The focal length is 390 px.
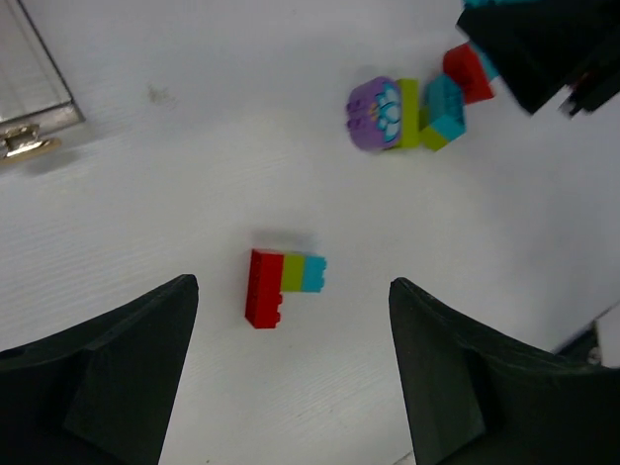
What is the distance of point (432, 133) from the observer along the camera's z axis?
37.6 cm

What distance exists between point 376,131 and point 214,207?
156 millimetres

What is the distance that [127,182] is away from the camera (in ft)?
0.96

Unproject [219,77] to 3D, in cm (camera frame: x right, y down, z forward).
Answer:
(-7.4, -12.5, 31.3)

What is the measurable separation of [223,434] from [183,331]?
0.26m

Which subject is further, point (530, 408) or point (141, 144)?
point (141, 144)

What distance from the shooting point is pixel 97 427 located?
0.08 meters

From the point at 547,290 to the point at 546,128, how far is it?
211mm

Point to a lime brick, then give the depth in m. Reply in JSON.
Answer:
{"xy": [407, 111], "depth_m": 0.356}

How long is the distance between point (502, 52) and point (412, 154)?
159 millimetres

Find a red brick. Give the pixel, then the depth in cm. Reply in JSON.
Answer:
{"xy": [467, 71], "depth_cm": 39.2}

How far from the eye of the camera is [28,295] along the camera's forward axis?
271 millimetres

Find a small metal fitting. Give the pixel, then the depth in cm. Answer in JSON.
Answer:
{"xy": [17, 146], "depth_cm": 22.8}

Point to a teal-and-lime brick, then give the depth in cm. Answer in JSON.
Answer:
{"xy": [445, 106], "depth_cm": 36.2}

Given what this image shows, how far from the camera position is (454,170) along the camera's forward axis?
42.7cm

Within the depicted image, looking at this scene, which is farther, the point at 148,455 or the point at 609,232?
the point at 609,232

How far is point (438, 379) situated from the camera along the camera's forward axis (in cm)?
9.3

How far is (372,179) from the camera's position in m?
0.38

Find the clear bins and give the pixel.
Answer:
(46, 71)

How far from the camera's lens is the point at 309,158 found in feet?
1.16

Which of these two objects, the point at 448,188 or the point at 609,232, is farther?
the point at 609,232

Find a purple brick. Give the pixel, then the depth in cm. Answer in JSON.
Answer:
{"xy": [373, 114], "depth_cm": 34.1}

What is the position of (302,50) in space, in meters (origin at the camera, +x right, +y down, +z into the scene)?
(-0.007, -0.159, 0.341)
